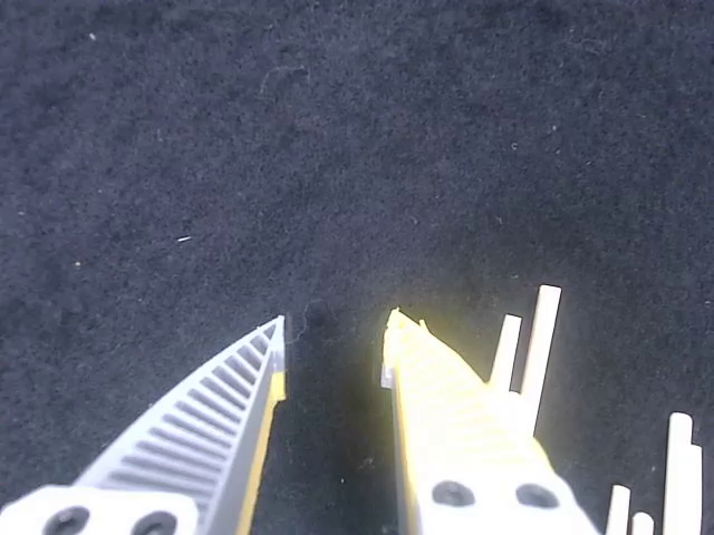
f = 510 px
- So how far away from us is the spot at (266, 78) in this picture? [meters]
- 0.132 meters
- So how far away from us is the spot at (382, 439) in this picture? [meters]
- 0.141 meters
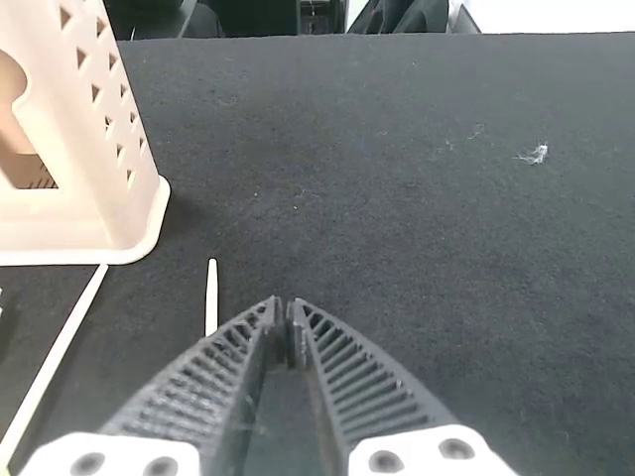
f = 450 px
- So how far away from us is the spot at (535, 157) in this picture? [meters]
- 0.279 meters
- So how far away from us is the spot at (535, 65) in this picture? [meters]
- 0.342 meters
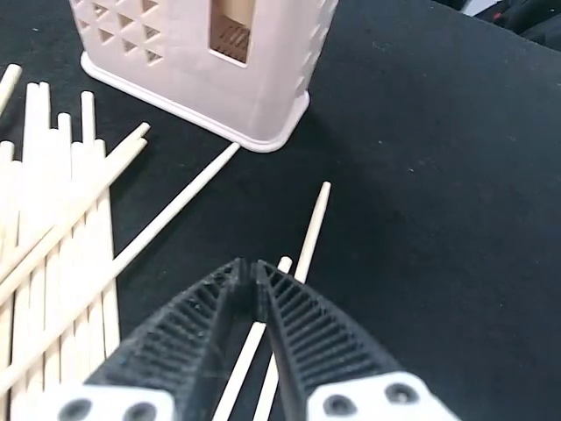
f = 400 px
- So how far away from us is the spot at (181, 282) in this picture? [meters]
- 0.187 meters
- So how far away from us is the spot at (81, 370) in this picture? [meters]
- 0.162 meters
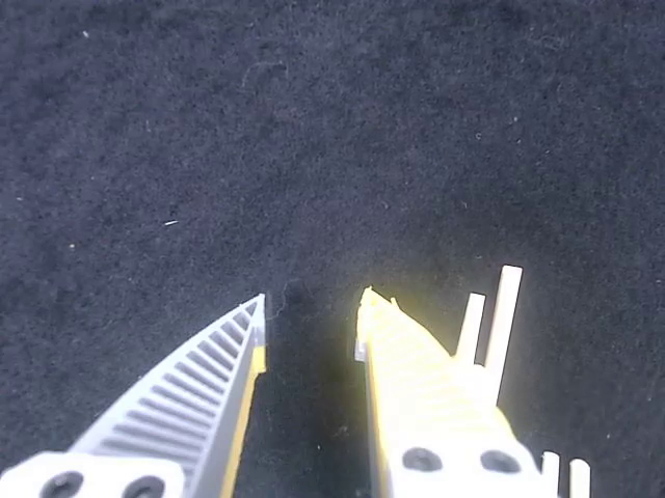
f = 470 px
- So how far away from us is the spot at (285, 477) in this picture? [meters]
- 0.139 meters
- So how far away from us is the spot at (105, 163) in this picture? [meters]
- 0.127 meters
